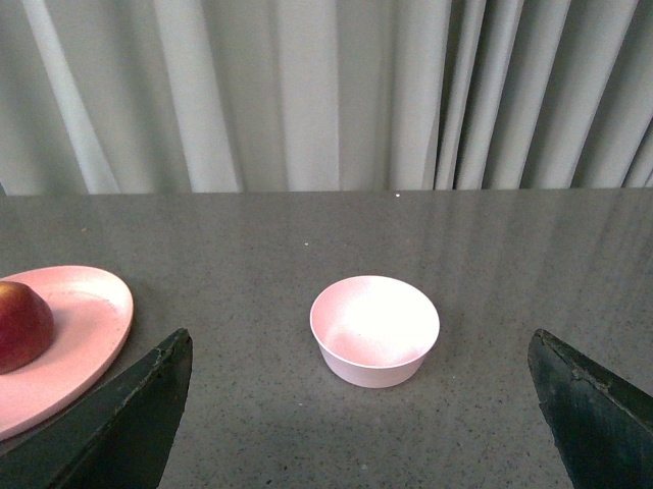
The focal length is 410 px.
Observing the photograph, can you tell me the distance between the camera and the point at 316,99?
639 mm

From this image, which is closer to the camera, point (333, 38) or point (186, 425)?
point (186, 425)

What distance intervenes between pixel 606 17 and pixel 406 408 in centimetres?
58.9

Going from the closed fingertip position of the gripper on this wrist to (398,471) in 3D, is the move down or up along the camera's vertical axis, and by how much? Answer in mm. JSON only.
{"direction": "down", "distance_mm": 147}

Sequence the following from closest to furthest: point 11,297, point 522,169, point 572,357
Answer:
1. point 572,357
2. point 11,297
3. point 522,169

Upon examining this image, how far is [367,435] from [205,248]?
360 mm

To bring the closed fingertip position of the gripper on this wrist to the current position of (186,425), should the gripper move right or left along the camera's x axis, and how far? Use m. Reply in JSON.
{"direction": "left", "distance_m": 0.127}

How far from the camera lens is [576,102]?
62.2 cm

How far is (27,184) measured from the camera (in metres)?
0.747

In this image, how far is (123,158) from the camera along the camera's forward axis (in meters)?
0.698

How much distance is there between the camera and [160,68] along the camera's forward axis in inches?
25.17

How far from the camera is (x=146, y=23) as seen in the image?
1.987 ft

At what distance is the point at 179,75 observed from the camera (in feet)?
2.040

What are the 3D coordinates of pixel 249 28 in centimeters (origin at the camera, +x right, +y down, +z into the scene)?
(-11.6, -33.2, 60.4)

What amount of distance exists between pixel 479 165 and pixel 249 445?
1.860ft

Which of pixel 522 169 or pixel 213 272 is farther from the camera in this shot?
pixel 522 169

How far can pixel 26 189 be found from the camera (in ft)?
2.463

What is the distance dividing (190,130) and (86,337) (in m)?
0.383

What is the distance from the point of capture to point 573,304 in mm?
469

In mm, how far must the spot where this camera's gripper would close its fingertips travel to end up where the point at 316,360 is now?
315

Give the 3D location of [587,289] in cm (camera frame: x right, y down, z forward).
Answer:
(31.7, 4.9, 49.1)

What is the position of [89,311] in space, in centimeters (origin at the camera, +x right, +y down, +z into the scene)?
(-27.3, 7.1, 46.3)

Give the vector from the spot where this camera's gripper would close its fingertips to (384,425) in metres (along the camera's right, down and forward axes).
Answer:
(0.040, 0.126, 0.241)

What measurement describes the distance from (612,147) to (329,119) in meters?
0.479

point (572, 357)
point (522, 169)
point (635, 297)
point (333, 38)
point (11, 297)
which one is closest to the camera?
point (572, 357)

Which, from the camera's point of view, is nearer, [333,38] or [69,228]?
[333,38]

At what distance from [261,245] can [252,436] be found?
0.989 feet
